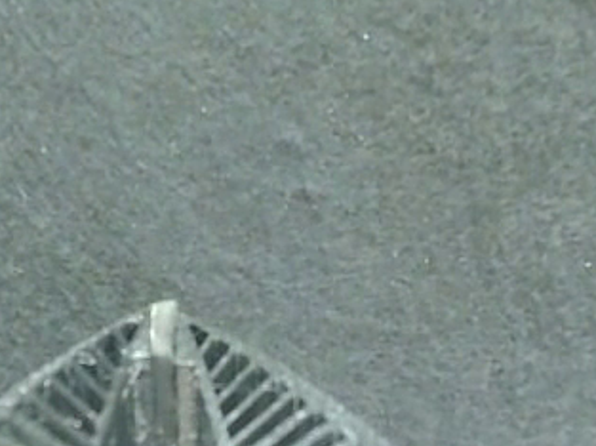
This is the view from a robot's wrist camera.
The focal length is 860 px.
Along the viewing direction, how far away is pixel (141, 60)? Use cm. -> 14.7
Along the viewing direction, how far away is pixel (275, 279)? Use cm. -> 14.4
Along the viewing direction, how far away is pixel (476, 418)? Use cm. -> 14.1
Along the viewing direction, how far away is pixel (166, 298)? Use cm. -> 14.4
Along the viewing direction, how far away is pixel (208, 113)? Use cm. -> 14.6
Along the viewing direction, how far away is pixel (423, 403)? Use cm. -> 14.2
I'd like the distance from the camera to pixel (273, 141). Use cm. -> 14.5
